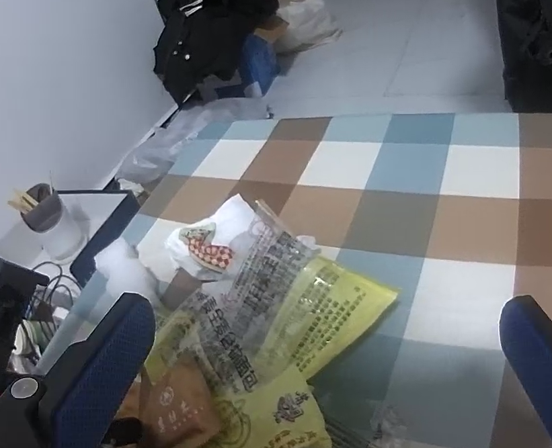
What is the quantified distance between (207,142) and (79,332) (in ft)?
0.834

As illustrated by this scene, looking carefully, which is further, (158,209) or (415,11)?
(415,11)

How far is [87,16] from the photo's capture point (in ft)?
3.414

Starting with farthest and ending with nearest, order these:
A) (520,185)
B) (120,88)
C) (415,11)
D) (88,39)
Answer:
(415,11), (120,88), (88,39), (520,185)

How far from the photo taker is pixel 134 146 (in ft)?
4.237

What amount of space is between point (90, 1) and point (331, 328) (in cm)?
124.0

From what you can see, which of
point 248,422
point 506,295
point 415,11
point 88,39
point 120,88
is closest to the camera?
point 248,422

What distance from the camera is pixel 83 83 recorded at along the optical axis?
3.548 feet

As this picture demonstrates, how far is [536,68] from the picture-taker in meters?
0.408

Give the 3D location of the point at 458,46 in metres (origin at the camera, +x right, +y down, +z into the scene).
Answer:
(0.670, -0.654, 1.324)

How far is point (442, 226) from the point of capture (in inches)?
10.99

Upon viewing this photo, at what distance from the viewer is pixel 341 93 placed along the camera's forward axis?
1.315 m

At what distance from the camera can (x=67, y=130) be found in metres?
1.064

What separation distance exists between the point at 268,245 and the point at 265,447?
0.118 metres

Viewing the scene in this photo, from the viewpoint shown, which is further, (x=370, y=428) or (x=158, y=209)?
(x=158, y=209)

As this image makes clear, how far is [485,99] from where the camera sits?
1049 millimetres

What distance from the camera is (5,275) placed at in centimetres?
16.0

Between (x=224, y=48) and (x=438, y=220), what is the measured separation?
107.6 cm

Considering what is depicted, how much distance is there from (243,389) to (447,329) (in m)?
0.122

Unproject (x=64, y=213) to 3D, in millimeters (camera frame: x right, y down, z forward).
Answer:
(-497, -12, 880)

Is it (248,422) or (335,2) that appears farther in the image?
(335,2)

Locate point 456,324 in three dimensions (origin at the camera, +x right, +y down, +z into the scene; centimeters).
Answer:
(10.5, 6.2, 22.5)

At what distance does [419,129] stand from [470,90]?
0.928m
